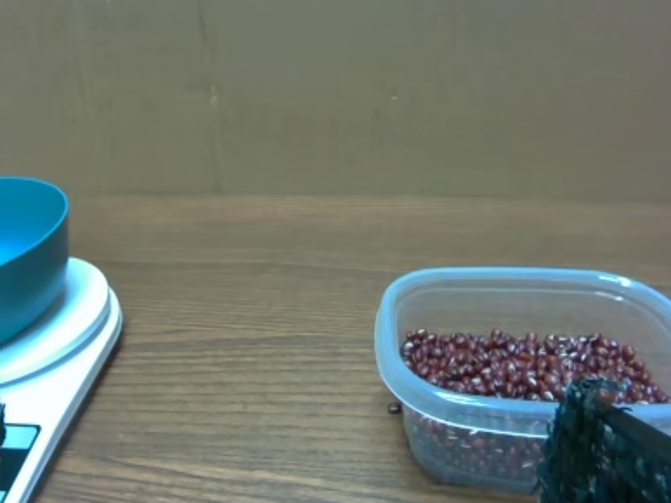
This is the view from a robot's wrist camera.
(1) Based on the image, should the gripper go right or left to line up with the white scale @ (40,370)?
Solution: Left
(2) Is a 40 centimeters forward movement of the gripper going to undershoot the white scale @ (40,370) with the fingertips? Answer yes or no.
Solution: No
